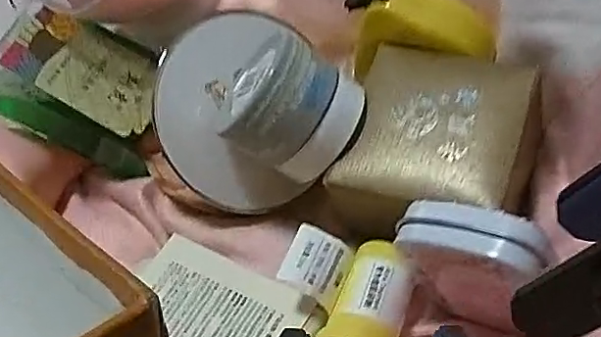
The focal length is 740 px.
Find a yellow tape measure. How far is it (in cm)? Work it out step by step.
Position in the image: (419, 18)
Opposite edges: (356, 32), (480, 14)
Span in pixels = √((480 − 356)² + (32 − 14)²) = 125 px
Real span ≈ 4.5 cm
Distance = focal length × real span / span in pixels = 740 × 4.5 / 125 = 26.6 cm
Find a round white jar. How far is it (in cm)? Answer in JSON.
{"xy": [260, 105], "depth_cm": 22.2}
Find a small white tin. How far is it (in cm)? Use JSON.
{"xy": [474, 246], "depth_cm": 20.0}
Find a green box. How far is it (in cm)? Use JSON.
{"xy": [64, 90], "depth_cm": 25.9}
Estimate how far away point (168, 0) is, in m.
0.275
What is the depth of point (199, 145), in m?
0.249
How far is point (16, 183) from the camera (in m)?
0.154
